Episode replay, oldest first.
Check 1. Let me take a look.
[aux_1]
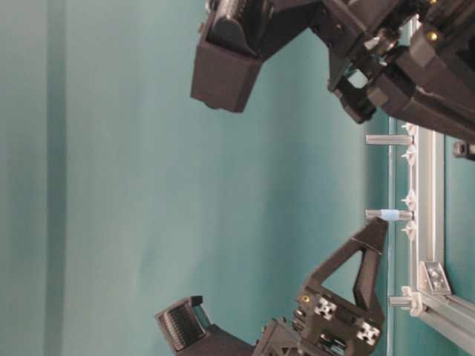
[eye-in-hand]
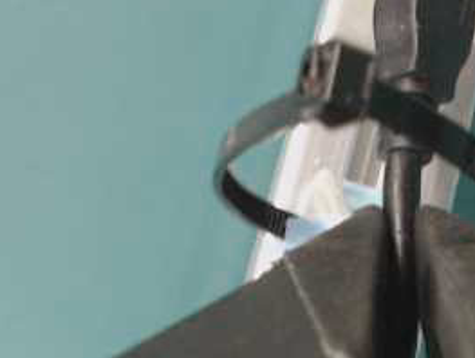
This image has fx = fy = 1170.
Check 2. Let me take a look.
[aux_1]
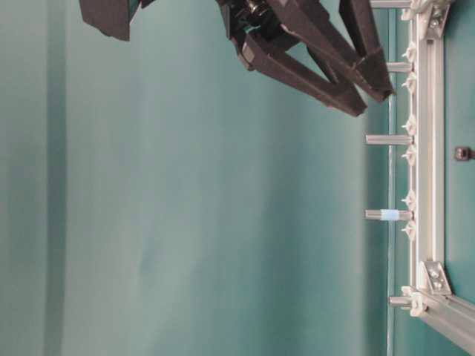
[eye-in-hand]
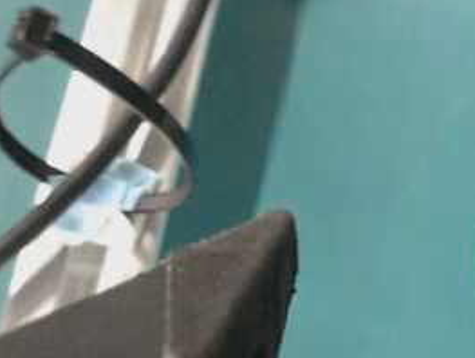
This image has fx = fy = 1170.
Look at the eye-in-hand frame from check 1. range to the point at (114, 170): 8.7 inches
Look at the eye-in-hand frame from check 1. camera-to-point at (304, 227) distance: 7.4 inches
